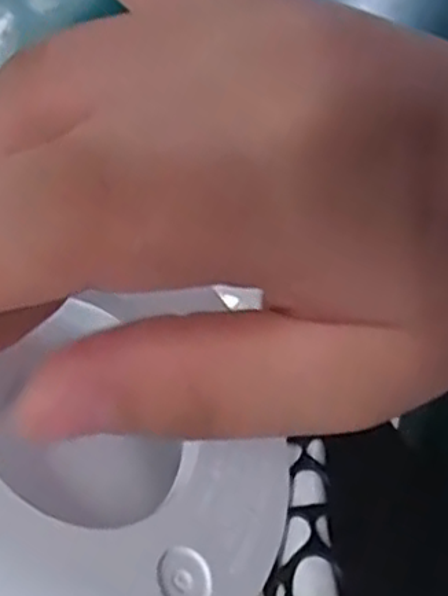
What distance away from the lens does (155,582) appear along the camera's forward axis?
0.450 ft

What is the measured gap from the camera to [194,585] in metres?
0.143

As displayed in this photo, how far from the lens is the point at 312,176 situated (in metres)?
0.096

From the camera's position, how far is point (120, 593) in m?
0.131
